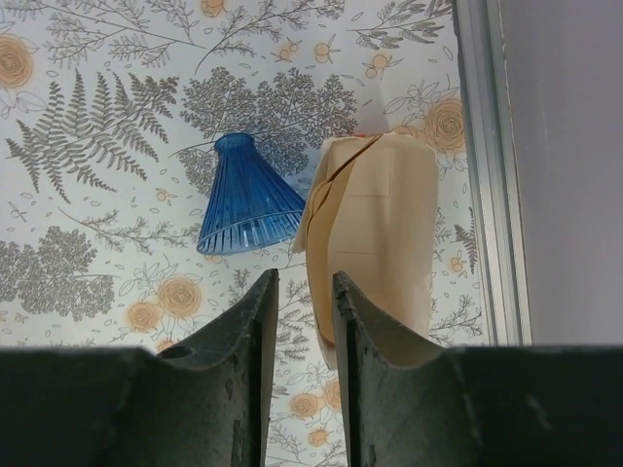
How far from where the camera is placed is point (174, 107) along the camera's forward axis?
0.32 meters

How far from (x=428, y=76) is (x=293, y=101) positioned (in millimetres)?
113

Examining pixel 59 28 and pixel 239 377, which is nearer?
pixel 239 377

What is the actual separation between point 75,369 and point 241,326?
59 mm

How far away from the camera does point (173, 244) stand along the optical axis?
339 mm

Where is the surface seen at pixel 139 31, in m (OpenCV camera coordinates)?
(-0.137, -0.163, 0.303)

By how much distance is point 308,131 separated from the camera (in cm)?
32.0

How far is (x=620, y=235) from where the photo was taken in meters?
0.26

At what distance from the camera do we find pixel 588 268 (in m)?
0.29

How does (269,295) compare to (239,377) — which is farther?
(269,295)

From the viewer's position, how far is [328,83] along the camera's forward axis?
312 mm

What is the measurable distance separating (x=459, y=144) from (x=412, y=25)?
10.4 centimetres

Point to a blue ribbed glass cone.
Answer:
(243,199)

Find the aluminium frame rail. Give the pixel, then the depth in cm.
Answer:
(482, 165), 34.2 cm

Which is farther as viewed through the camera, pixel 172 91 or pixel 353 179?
pixel 172 91

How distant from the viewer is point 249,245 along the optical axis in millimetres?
336

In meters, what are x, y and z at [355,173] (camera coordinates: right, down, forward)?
(0.023, -0.031, 0.195)

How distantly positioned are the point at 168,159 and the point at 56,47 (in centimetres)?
12.3

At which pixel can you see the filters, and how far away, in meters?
[375,224], 0.201 meters

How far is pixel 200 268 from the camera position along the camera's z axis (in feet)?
1.13
